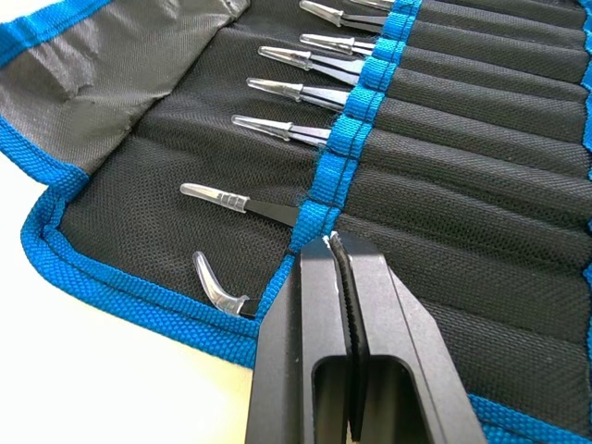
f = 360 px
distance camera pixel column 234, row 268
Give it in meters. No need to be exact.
0.11 meters
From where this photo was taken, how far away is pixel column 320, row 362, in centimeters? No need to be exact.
6 centimeters
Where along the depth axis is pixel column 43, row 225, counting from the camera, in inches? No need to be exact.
4 inches
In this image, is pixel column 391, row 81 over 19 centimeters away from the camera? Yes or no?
No
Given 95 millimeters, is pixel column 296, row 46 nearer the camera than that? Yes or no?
No
